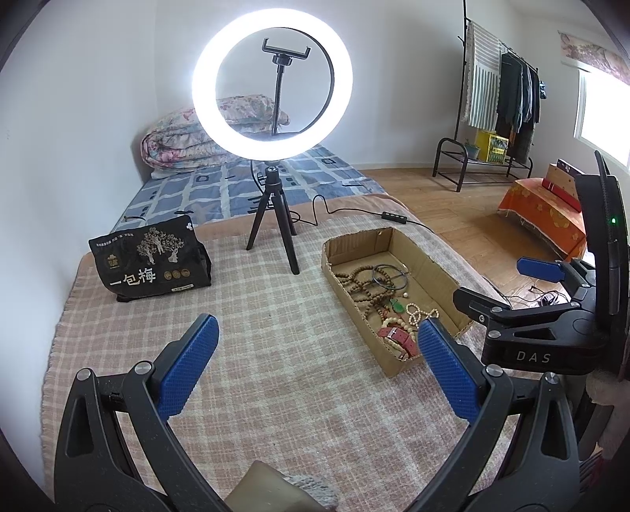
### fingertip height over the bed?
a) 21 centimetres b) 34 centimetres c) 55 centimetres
a

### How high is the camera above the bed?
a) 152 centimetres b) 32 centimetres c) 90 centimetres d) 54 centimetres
b

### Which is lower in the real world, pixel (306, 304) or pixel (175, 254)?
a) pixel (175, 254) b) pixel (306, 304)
b

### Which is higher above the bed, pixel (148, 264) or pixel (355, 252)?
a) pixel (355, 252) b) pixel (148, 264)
b

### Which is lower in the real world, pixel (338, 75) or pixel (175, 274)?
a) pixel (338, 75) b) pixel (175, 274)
b

